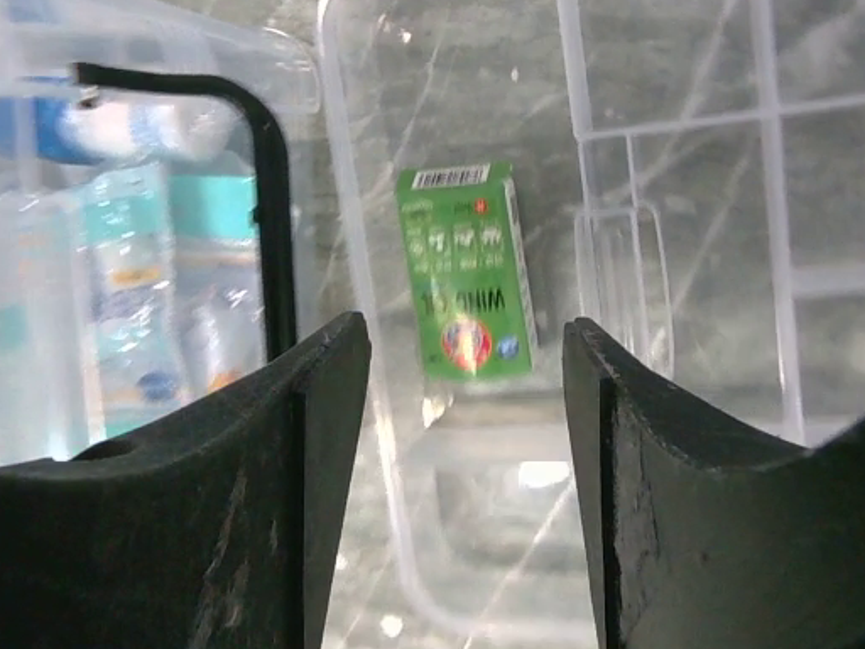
side-to-side offset of the green packet at (456,210) from fingertips
Measure in mm. Roughly is fine. -> 7 mm to the left
How far is it, along the gripper's heading, from the fingertips to the green packet at (456,210) (mm)? Roughly is fine. -> 44 mm
